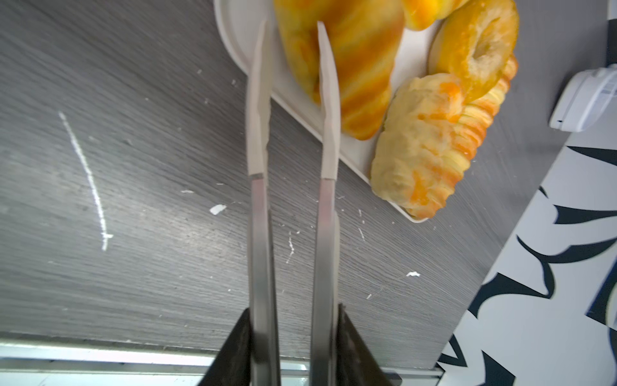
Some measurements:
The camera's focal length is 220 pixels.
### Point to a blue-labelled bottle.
No blue-labelled bottle in this image

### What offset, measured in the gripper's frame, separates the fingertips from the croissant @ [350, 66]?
3.6 centimeters to the right, 9.4 centimeters up and 9.0 centimeters forward

